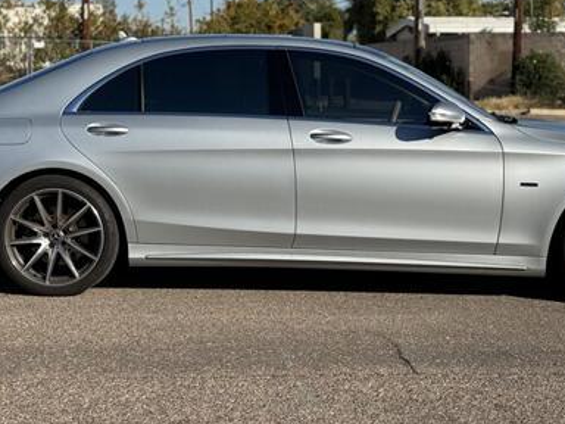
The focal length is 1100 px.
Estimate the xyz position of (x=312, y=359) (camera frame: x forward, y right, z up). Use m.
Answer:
(5.46, 0.15, -0.73)

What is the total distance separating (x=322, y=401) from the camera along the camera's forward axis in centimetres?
484

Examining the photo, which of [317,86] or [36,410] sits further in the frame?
[317,86]

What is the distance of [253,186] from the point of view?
6.54 metres

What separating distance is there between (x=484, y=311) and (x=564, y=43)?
3401 centimetres

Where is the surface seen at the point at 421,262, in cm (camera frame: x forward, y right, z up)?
(661, 84, -31)

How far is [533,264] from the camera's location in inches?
260

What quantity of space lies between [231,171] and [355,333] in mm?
1281

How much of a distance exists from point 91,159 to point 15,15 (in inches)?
1315

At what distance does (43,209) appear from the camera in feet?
21.7

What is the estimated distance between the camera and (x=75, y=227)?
665 centimetres

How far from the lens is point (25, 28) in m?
36.7

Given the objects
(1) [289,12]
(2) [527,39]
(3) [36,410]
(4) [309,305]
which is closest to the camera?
(3) [36,410]

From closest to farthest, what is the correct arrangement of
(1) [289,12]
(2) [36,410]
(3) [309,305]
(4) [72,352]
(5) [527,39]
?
(2) [36,410] → (4) [72,352] → (3) [309,305] → (5) [527,39] → (1) [289,12]

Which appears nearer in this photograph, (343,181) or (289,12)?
(343,181)

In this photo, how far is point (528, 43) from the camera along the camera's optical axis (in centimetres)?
3968

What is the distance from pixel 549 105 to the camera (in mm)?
34525

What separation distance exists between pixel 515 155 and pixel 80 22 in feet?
102

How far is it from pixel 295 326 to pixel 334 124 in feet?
4.15

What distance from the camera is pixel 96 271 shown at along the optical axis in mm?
6615

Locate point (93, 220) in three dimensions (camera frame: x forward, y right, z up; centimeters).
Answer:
(663, -114, -5)

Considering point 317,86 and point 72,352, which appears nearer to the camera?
point 72,352

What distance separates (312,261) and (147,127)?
1282mm
